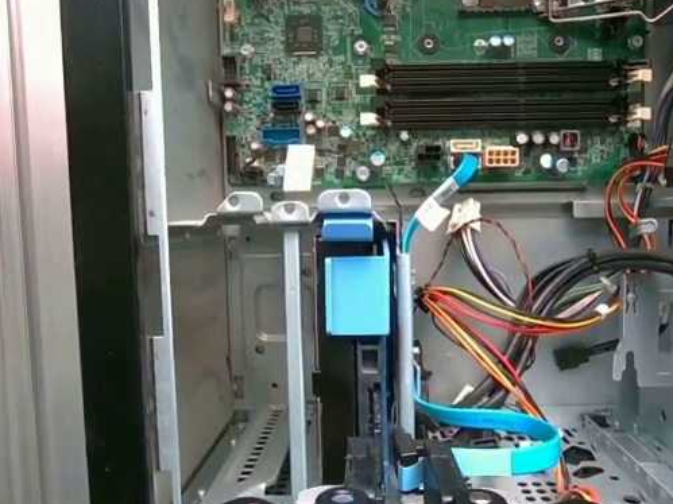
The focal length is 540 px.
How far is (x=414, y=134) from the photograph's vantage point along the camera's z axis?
1.002 ft

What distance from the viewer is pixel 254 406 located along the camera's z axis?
335mm

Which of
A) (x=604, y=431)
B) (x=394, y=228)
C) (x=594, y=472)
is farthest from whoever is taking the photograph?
(x=604, y=431)

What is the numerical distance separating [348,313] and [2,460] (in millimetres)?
313

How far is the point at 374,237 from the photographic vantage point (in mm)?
178

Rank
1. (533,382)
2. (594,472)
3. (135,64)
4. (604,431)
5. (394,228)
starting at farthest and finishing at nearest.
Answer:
1. (533,382)
2. (604,431)
3. (594,472)
4. (394,228)
5. (135,64)

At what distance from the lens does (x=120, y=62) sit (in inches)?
6.26

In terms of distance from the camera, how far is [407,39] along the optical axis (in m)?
0.30

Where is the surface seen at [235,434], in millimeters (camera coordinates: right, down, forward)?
(-54, 98, 286)

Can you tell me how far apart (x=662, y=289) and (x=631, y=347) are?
34mm

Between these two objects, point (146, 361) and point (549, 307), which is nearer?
point (146, 361)

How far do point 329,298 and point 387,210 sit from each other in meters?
0.15

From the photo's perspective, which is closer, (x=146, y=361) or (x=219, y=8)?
(x=146, y=361)

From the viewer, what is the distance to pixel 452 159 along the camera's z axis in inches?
11.86

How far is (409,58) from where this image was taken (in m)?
0.30

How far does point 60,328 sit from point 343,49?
0.25 meters

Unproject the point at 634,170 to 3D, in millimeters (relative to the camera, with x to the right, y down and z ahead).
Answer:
(162, -45, 281)

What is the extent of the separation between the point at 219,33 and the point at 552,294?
9.29 inches

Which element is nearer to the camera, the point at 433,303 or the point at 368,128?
the point at 433,303

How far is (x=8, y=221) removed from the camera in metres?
0.35

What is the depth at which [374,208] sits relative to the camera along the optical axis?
0.31m

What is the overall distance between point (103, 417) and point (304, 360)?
0.06 metres

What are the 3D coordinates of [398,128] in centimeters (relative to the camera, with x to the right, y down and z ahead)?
(3.6, -7.0, 30.4)
